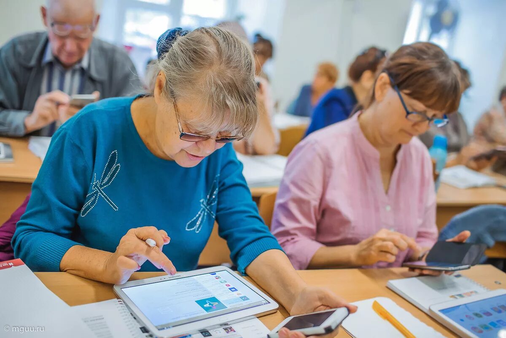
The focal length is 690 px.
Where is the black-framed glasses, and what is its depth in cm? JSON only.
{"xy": [201, 137], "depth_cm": 110.6}
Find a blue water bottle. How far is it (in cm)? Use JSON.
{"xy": [439, 154], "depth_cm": 196.1}
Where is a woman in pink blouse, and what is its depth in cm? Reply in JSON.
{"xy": [371, 172], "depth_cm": 150.0}
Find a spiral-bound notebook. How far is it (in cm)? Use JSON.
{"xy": [435, 289], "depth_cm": 130.8}
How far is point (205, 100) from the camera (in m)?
1.08
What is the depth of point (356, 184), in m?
1.48
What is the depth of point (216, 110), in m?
1.08
